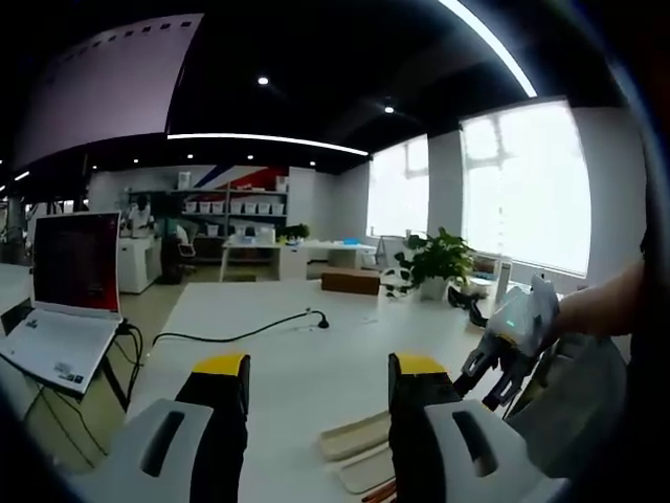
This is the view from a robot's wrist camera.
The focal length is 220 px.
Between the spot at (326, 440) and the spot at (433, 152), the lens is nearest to the spot at (326, 440).
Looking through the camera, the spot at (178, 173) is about 5.27 m away.
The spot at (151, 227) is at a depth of 3.97 m.
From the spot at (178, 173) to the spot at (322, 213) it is 4.85 m.
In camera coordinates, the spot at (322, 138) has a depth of 4.89 m.
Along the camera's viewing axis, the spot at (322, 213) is 7.01 m out.
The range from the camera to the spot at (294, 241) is 3.91 m.
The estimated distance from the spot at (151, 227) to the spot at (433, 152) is 6.28 m.
